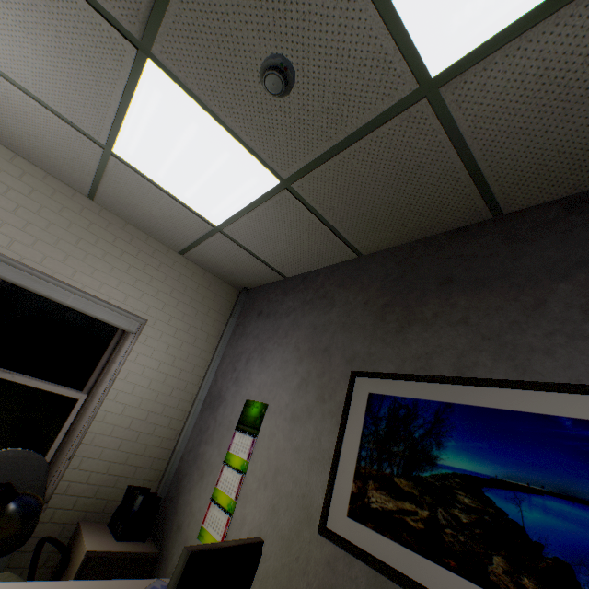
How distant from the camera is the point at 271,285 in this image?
11.2 feet

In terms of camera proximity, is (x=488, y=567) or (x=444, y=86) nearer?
(x=488, y=567)

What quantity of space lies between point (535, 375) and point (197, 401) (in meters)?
2.96

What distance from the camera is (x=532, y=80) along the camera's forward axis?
1.17 meters

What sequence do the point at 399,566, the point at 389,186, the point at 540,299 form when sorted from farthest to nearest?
the point at 389,186
the point at 540,299
the point at 399,566

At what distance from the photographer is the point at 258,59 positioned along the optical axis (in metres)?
1.39

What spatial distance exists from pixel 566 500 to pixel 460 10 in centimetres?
176

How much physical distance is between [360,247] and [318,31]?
1435 millimetres

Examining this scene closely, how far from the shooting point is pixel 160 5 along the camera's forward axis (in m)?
1.32

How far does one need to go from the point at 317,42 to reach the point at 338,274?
5.38 ft

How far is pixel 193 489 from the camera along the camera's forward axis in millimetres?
2568

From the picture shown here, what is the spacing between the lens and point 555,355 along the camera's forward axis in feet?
4.08

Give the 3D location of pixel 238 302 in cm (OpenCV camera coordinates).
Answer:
(-70, 10, 371)

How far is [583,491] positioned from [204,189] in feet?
8.60

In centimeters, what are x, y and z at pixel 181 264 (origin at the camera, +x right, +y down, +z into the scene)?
(-135, -36, 352)

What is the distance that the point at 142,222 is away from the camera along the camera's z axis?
3078 millimetres

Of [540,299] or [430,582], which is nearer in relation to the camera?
[430,582]

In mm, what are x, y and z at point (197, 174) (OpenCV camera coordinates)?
(-724, -896, 2197)

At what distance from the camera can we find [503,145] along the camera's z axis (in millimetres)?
1408

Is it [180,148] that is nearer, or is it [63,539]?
[180,148]

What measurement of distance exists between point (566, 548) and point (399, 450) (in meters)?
0.64

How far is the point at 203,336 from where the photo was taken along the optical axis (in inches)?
141

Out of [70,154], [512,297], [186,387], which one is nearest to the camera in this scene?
[512,297]
